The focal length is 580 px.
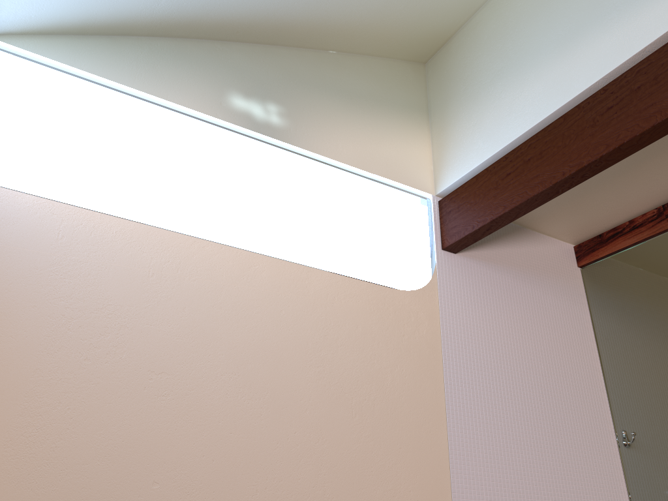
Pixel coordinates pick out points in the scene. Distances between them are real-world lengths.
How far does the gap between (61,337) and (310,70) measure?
1.84m

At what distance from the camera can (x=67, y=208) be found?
77.3 inches

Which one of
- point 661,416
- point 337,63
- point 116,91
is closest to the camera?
point 116,91

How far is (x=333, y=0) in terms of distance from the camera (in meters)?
2.73

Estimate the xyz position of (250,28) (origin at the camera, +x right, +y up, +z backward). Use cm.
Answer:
(-39, 115, -270)

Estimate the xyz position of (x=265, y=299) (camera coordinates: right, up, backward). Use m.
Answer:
(-0.26, -0.10, -2.20)

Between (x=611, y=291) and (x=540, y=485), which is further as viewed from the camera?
(x=611, y=291)

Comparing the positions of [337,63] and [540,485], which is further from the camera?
[337,63]

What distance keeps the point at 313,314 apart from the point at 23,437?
1070 millimetres

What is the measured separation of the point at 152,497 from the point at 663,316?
8.04 ft

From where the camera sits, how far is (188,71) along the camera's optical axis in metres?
2.53

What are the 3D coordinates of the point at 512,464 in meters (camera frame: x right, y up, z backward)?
(0.76, -0.82, -2.48)

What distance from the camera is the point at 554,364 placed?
287 cm

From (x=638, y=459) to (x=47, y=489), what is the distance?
2537 mm

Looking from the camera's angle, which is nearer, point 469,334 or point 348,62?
point 469,334

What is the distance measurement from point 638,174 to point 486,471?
61.9 inches

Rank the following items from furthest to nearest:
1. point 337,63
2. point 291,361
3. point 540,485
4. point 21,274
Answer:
point 337,63, point 540,485, point 291,361, point 21,274

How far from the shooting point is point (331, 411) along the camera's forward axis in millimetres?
2147

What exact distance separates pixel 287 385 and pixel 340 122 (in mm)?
1402

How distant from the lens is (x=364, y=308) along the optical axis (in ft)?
7.94

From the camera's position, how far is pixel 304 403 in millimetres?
2105

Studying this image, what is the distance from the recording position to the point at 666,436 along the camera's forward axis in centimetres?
266

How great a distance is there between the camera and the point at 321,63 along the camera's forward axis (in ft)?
9.87
